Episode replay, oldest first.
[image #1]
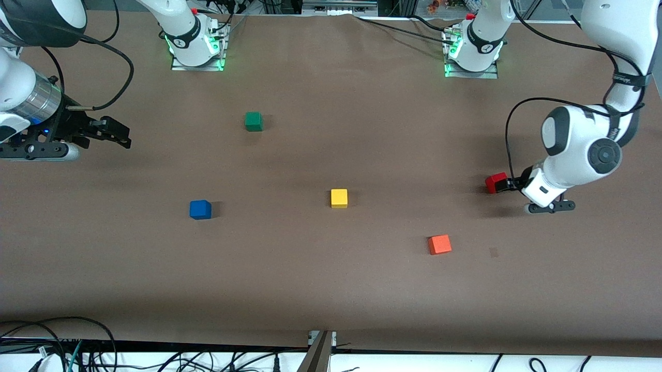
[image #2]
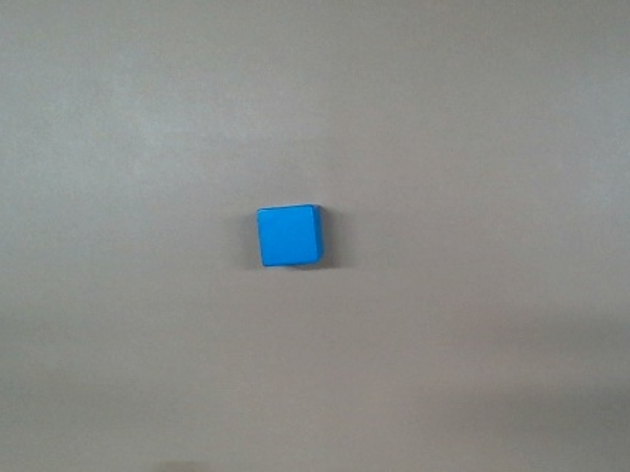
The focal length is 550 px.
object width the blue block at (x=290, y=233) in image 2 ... 2.2 in
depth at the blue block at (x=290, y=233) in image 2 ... 18.6 in
